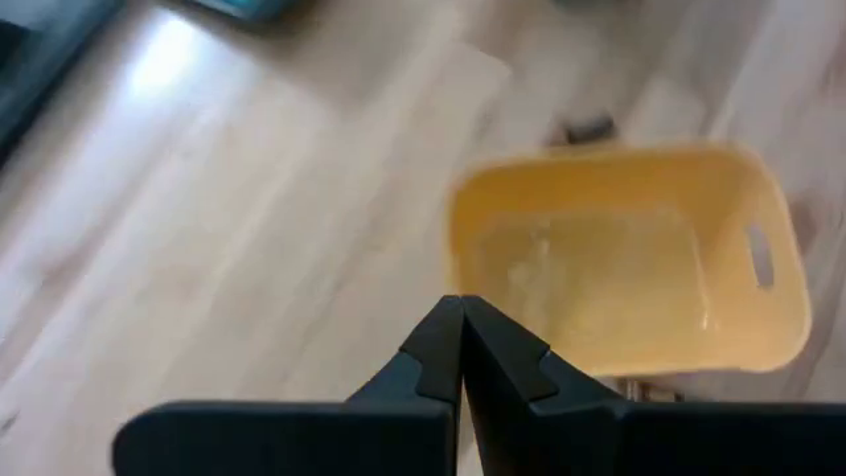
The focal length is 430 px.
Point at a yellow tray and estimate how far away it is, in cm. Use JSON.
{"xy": [606, 233], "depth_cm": 25.0}
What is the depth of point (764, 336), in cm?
19.4
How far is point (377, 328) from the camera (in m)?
0.25
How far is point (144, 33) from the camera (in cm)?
31.2
